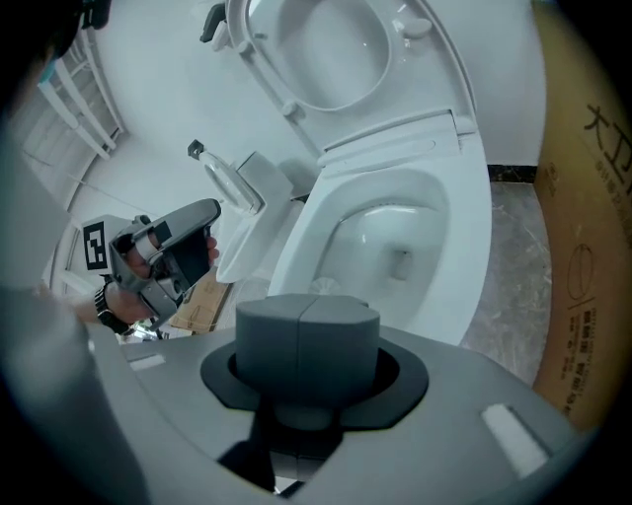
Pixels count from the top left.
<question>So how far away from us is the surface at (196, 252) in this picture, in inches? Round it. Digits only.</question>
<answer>6</answer>
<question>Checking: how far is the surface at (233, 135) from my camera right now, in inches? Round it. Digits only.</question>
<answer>30</answer>
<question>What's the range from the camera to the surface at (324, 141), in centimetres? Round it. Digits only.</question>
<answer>34</answer>
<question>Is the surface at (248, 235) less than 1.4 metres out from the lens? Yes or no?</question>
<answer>Yes</answer>
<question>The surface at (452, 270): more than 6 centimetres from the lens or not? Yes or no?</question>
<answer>Yes</answer>
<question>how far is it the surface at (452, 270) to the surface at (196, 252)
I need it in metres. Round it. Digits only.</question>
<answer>0.30</answer>
